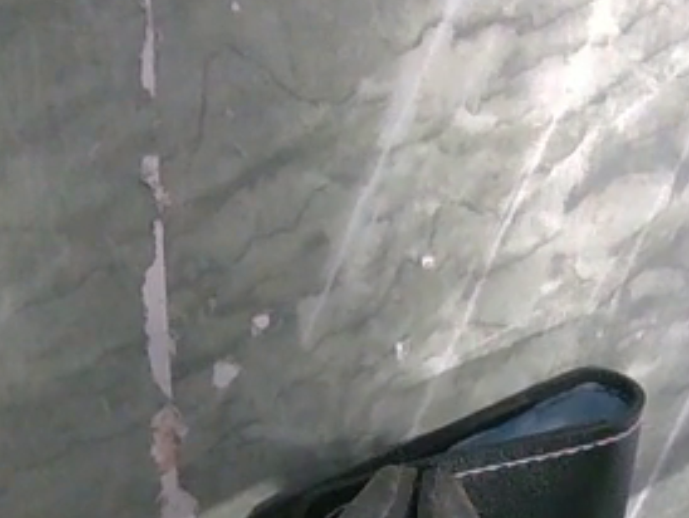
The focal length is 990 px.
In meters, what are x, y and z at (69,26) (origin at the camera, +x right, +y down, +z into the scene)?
(-0.029, -0.024, 0.112)

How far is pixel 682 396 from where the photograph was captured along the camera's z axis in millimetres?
208

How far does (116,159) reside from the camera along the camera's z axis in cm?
12.1

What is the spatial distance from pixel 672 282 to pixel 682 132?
0.032 m

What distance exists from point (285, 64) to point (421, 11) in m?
0.021

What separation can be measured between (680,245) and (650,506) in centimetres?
6.9

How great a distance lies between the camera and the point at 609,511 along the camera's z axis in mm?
177

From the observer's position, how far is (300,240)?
0.139m

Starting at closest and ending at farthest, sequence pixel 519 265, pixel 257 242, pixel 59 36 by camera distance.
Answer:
pixel 59 36 → pixel 257 242 → pixel 519 265

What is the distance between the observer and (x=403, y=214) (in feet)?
0.482

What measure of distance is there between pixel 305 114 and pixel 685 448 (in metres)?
0.135

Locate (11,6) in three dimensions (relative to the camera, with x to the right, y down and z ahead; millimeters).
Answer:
(-34, -25, 109)

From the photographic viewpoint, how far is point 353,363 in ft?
0.501

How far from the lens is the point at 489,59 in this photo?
0.145 m

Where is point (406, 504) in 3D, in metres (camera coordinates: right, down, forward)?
(0.008, 0.032, 0.126)

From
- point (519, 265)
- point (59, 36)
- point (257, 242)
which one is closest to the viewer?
point (59, 36)

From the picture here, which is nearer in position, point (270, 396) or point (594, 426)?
point (270, 396)

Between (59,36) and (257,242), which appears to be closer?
(59,36)

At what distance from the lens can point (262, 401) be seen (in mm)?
146

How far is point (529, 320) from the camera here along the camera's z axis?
0.561 ft

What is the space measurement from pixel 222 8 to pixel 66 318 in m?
0.041

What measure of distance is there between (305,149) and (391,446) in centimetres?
5.6

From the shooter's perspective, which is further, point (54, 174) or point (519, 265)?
point (519, 265)
